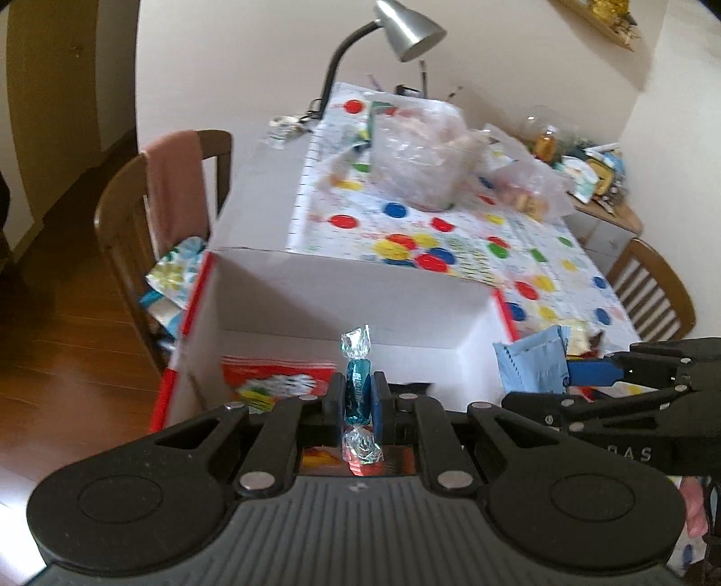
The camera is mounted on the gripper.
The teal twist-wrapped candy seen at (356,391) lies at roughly 5.2 inches from the camera.
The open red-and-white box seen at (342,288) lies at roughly 11.8 inches from the camera.
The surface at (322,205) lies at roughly 20.5 inches from the camera.
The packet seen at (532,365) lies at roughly 7.7 inches from the camera.
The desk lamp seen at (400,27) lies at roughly 21.1 inches from the camera.
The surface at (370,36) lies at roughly 28.8 inches from the camera.
